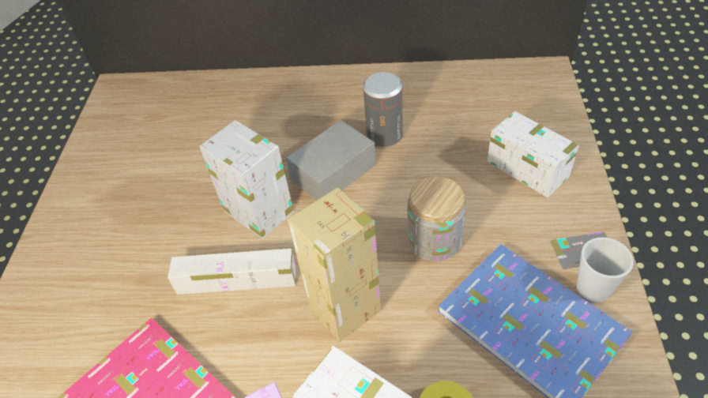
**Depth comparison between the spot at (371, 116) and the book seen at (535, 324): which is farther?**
the spot at (371, 116)

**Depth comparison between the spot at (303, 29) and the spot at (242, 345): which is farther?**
the spot at (303, 29)

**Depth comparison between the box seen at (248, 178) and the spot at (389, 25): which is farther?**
the spot at (389, 25)

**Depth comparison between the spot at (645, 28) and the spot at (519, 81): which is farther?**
the spot at (645, 28)

